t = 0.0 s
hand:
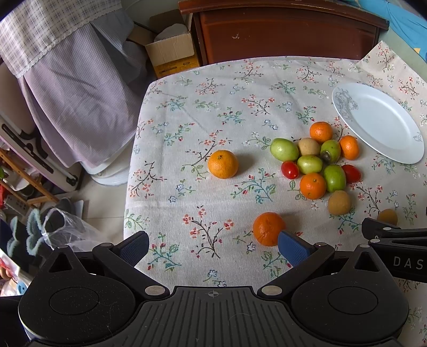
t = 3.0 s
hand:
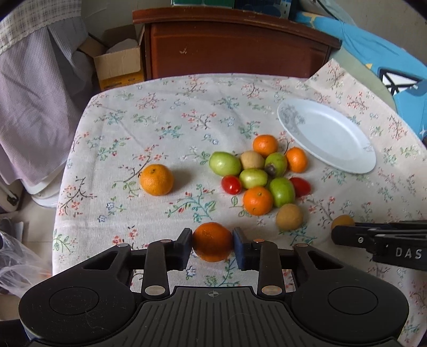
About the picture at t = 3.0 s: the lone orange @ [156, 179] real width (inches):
1.4
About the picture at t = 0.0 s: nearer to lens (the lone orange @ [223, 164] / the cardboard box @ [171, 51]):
lone orange
